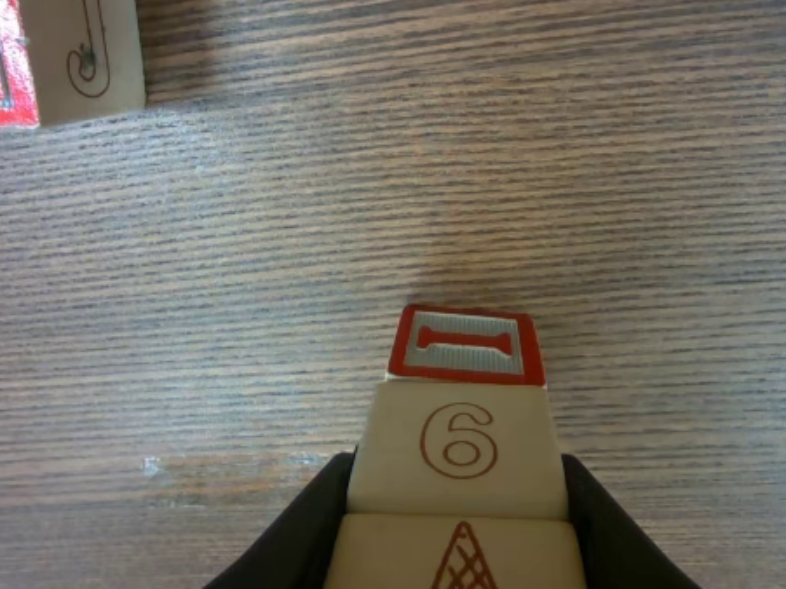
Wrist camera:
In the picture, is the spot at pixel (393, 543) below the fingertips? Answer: Yes.
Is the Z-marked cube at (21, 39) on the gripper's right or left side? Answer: Left, that's it.
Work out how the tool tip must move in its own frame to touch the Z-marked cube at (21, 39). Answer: You'd move 0.065 m left, 0.068 m up and 0.019 m forward.
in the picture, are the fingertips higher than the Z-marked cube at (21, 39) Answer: No.
